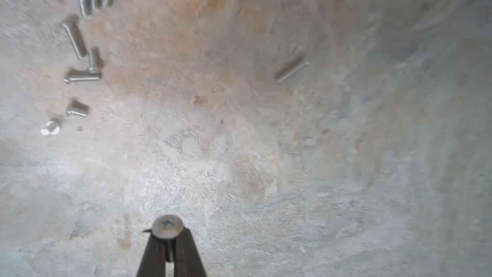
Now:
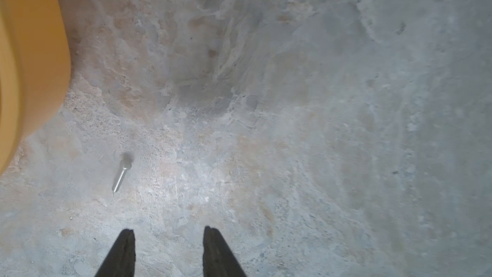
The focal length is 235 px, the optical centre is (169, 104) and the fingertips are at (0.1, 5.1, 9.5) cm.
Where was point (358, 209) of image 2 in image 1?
[442, 193]
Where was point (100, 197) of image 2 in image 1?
[255, 82]
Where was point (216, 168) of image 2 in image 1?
[366, 106]
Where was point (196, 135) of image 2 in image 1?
[370, 69]
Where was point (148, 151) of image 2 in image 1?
[325, 61]
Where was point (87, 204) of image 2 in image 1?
[239, 83]
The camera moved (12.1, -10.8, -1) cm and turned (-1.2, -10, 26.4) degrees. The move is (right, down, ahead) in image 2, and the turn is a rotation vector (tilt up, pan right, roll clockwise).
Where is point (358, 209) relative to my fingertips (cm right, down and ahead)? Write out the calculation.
In image 1: (442, 193)
Lens distortion: small
Without the rotation = (442, 193) rotated by (1.2, 10, -26.4) degrees = (578, 34)
Shift in x = 578 − 358 = 220 px
Pixels from centre = 578 − 169 = 409 px
Depth = (focal length × move right − pixels from centre × move ahead) ÷ shift = (235 × 12.1 − 409 × (-1)) ÷ 220 = (2843.5 − (-409)) ÷ 220 = 3252.5 ÷ 220 = 14.8 cm
Right of the camera ≈ 12.0 cm
Down from the camera ≈ 6.1 cm
Offset = (right, down, depth) − fingertips = (12.0, 6.1, 14.8) − (0.1, 5.1, 9.5) = (11.9, 1.0, 5.3) cm
Between the fingers? no
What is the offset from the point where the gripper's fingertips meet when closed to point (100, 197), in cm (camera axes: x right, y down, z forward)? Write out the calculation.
In image 1: (255, 82)
Lens distortion: small
Without the rotation = (255, 82) rotated by (1.2, 10, -26.4) degrees = (282, 27)
Shift in x = 282 − 100 = 182 px
Pixels from centre = 282 − 169 = 113 px
Depth = (focal length × move right − pixels from centre × move ahead) ÷ shift = (235 × 12.1 − 113 × (-1)) ÷ 182 = (2843.5 − (-113)) ÷ 182 = 2956.5 ÷ 182 = 16.2 cm
Right of the camera ≈ -4.7 cm
Down from the camera ≈ 5.9 cm
Offset = (right, down, depth) − fingertips = (-4.7, 5.9, 16.2) − (0.1, 5.1, 9.5) = (-4.8, 0.8, 6.7) cm
Between the fingers? no
